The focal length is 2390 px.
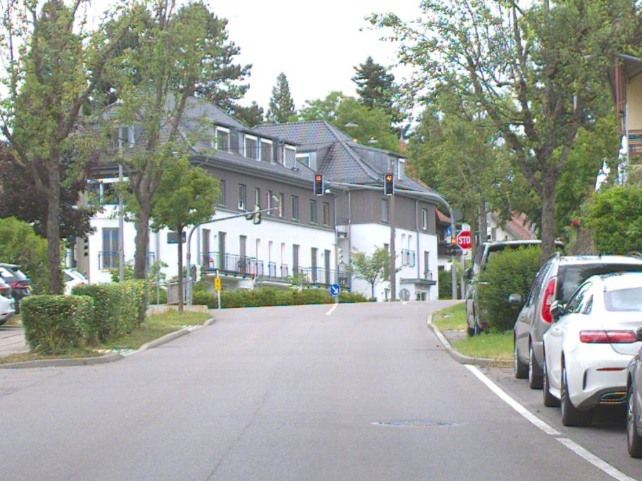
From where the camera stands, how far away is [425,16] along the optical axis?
39318mm

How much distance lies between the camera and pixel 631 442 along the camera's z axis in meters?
20.1

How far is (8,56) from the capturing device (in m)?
38.0

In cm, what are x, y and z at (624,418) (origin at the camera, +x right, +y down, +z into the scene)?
(287, 167, 2252)

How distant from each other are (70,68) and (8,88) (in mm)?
1536

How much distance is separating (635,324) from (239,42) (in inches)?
1350

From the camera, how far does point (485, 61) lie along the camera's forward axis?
130ft

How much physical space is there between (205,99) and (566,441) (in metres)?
36.5

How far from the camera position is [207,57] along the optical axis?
5379 centimetres

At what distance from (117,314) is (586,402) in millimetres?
24685

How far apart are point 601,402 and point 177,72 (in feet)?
109

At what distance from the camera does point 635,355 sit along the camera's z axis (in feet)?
69.7

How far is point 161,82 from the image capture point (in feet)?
177

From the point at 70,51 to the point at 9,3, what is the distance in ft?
4.47

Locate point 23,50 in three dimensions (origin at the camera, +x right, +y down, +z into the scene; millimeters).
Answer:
(-4766, -3028, 38548)

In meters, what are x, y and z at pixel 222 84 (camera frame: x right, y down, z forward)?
(-2.27, -3.58, 55.28)

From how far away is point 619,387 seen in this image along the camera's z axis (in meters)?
21.4

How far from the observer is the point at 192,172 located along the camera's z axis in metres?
66.1
